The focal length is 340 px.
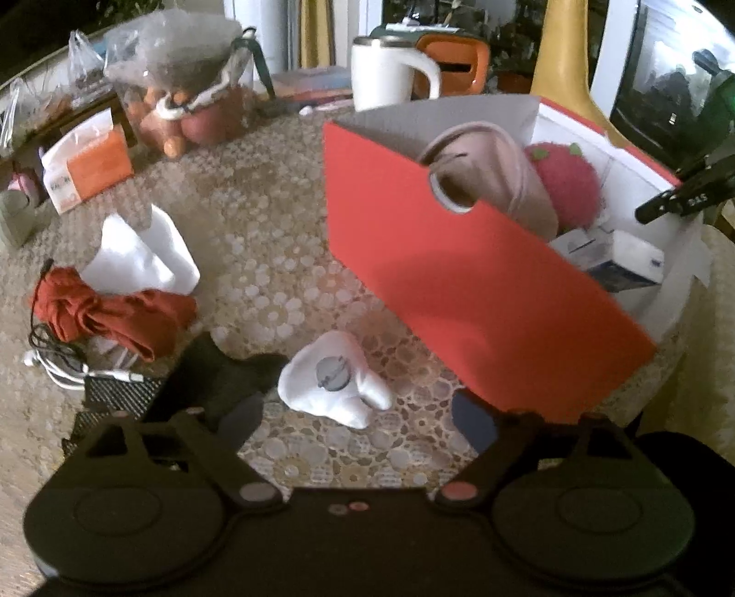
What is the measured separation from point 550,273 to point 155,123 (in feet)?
1.661

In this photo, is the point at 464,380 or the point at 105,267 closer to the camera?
the point at 464,380

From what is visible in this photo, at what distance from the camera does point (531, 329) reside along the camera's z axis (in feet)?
0.438

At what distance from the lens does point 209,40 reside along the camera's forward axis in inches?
11.72

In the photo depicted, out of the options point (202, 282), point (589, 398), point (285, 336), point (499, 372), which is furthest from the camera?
point (202, 282)

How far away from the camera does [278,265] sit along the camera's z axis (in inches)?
10.20

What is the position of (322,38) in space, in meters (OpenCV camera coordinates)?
(-0.184, -1.325, 1.243)

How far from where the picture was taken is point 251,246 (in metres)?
0.274

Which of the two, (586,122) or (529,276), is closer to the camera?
(529,276)

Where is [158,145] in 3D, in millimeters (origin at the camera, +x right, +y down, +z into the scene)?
(-297, -248, 392)

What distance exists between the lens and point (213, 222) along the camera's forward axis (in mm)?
297

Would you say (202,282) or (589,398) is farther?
(202,282)

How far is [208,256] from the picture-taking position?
266 millimetres

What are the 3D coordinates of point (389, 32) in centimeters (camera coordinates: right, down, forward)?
(4.8, -47.6, 43.2)

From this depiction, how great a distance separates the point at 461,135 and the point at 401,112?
0.047 m

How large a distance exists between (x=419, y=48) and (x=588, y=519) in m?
0.589

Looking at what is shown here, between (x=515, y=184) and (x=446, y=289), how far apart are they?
109 millimetres

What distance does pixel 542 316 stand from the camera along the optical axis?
126mm

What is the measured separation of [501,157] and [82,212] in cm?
48.6

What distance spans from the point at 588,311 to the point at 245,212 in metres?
0.294

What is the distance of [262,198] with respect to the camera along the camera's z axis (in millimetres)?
320

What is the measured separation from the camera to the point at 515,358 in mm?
149

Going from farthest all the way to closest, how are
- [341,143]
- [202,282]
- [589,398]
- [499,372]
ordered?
[202,282] > [341,143] > [499,372] > [589,398]
